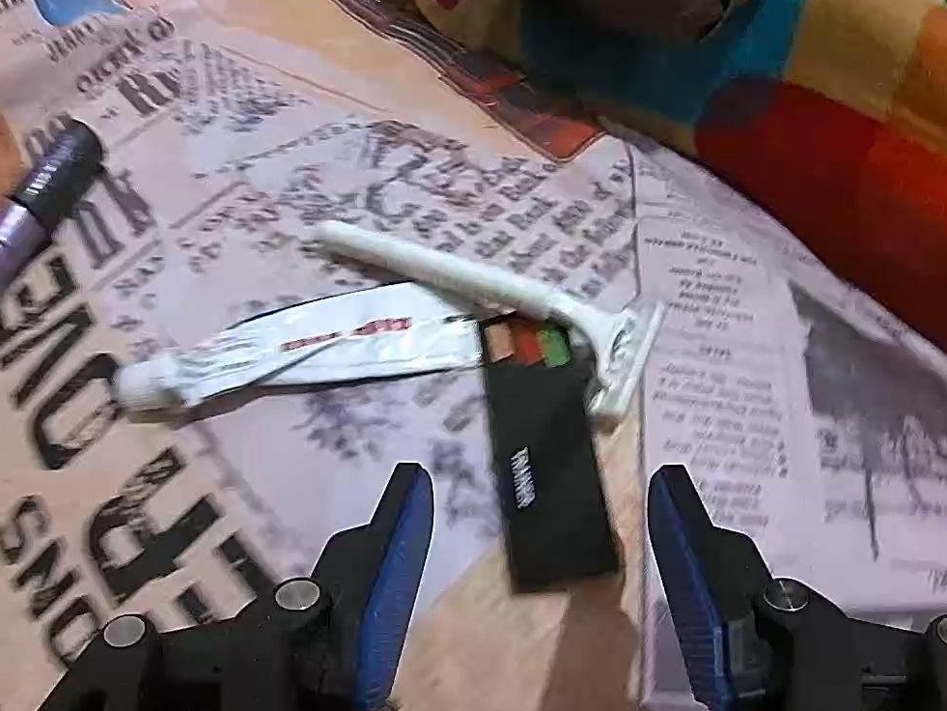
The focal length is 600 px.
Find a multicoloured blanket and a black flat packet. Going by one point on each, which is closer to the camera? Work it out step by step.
Multicoloured blanket: at (937, 131), depth ≈ 20.9 cm
Black flat packet: at (551, 469), depth ≈ 14.3 cm
Compare the depths: 14.3 < 20.9
Answer: black flat packet
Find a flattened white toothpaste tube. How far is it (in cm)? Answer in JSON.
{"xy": [300, 355], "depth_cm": 15.3}
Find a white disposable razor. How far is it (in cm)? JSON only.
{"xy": [493, 297], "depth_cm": 16.0}
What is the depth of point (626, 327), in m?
0.166
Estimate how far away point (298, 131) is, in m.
0.212
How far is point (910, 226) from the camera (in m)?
0.221
